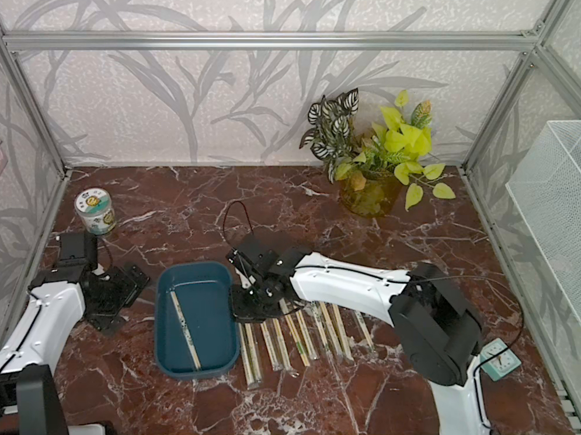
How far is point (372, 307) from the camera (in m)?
0.560
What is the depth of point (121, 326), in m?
0.835
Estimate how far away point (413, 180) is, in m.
0.937
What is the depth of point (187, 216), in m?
1.122
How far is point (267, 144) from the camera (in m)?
1.223
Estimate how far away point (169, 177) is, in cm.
120.3
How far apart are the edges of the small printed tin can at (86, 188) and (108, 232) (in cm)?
12.2
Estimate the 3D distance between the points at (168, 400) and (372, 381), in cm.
40.4
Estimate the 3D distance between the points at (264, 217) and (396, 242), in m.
0.337
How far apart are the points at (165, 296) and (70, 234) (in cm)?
31.3
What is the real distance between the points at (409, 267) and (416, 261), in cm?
2.5
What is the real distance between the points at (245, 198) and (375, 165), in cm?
35.4
